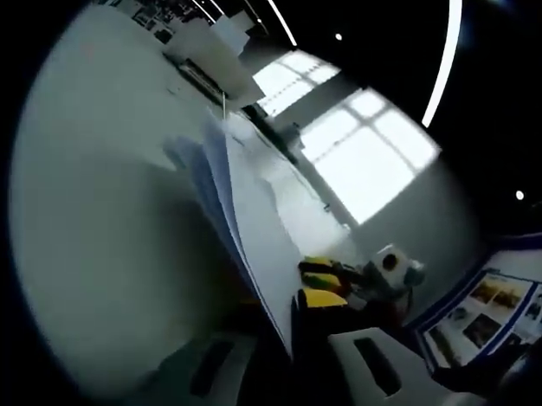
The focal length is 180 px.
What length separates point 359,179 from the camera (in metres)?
2.25

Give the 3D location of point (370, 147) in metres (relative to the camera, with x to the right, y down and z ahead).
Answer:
(1.401, -0.802, 2.254)

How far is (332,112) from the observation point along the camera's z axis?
8.650 feet

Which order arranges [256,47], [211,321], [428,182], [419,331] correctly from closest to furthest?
1. [211,321]
2. [419,331]
3. [428,182]
4. [256,47]

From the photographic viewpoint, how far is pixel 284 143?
2.36 meters

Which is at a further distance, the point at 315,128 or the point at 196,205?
the point at 315,128

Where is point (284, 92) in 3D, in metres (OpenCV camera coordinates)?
(0.221, -2.221, 3.184)

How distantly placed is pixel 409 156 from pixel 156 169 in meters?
2.78

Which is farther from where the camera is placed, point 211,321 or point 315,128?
point 315,128

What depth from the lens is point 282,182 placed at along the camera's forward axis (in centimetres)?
68.4

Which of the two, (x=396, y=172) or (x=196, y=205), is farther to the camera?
(x=396, y=172)

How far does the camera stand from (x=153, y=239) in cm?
10.8

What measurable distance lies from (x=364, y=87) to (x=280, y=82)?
5.793ft

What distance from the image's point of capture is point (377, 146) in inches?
86.48

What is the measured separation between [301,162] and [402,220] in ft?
5.49

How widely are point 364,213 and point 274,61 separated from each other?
4.19 m

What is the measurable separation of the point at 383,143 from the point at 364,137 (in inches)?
11.96

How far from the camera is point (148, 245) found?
10.1cm

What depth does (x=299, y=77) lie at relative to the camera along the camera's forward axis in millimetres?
3117

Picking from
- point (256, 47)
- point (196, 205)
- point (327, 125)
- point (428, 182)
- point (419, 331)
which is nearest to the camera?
point (196, 205)

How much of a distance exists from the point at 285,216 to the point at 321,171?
2276mm

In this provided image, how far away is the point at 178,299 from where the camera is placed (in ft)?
0.31

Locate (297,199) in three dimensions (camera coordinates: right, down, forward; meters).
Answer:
(0.102, -0.013, 0.702)
